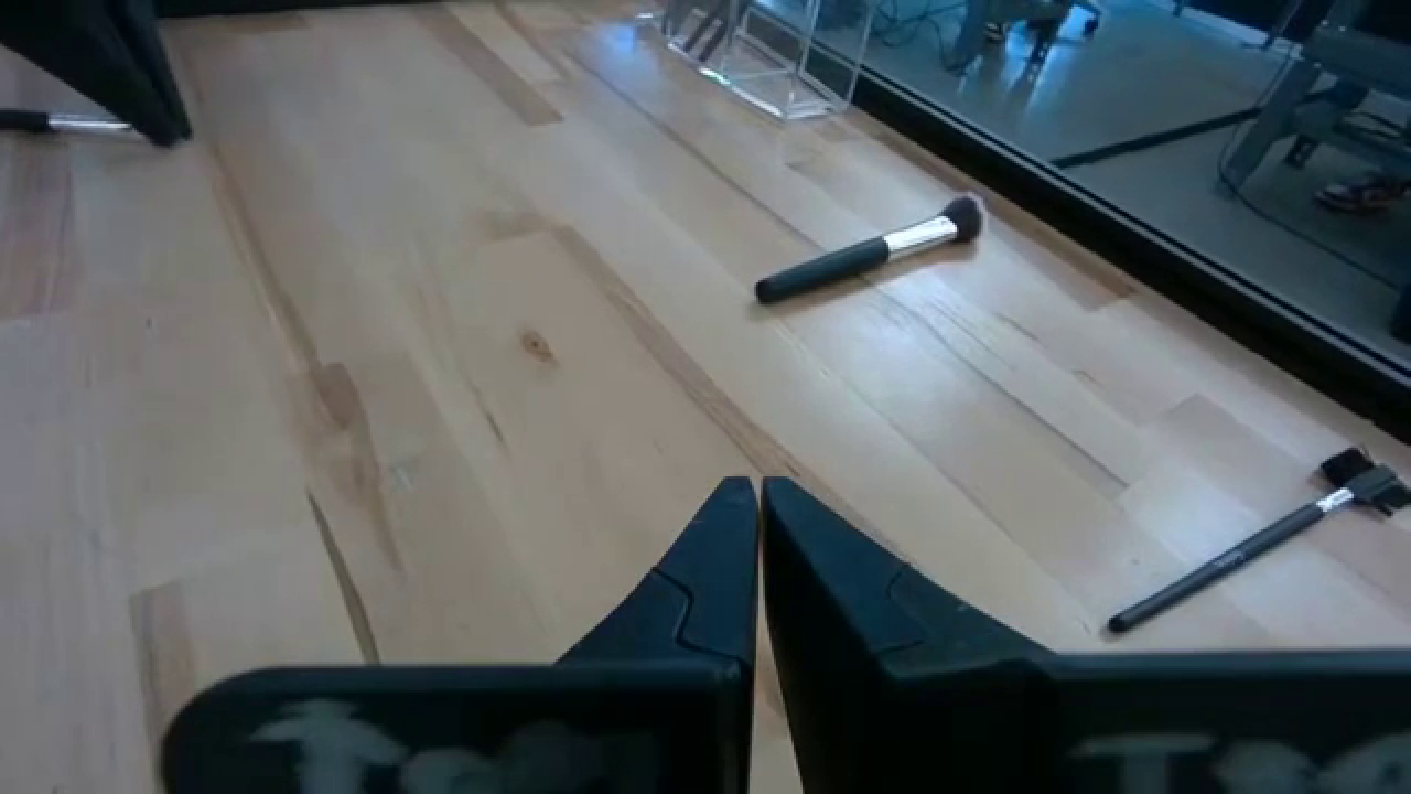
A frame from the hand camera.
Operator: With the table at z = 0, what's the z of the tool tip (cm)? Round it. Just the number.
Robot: 9
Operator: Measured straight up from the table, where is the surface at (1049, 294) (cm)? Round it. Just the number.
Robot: 0
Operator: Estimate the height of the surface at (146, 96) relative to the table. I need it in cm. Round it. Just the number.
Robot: 2
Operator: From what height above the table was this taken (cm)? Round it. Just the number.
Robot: 17
